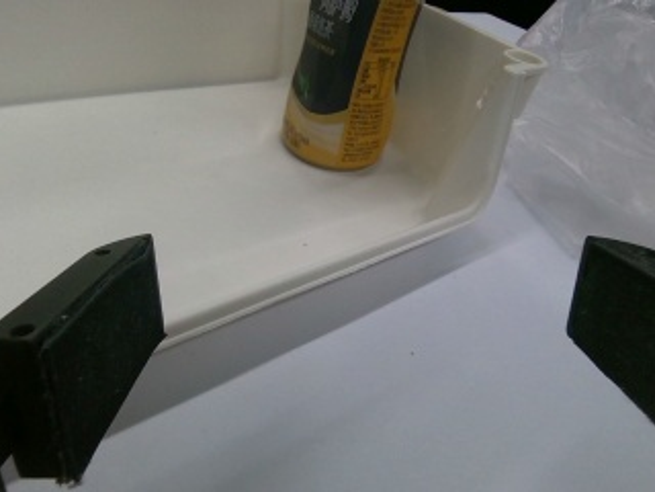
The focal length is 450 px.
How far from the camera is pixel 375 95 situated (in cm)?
22.4

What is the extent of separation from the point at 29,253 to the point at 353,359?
0.428 feet

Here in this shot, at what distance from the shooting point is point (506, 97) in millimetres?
182

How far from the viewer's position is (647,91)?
231 mm

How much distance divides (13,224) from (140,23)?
14.3 centimetres

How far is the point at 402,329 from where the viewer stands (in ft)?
0.577

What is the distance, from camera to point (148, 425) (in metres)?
0.133

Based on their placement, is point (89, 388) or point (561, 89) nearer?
point (89, 388)

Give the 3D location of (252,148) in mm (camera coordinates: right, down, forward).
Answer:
(-42, -54, 247)

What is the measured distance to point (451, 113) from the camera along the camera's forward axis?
23.1cm

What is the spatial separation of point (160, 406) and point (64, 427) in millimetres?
80

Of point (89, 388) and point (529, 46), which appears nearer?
point (89, 388)

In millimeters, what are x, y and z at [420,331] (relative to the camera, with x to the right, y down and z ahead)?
(37, 34, 176)

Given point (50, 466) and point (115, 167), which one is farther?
point (115, 167)

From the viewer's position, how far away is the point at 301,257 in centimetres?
19.3

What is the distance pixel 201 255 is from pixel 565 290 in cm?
16.6

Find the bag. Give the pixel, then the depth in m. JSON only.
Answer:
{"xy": [645, 124], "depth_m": 0.231}

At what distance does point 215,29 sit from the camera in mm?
280
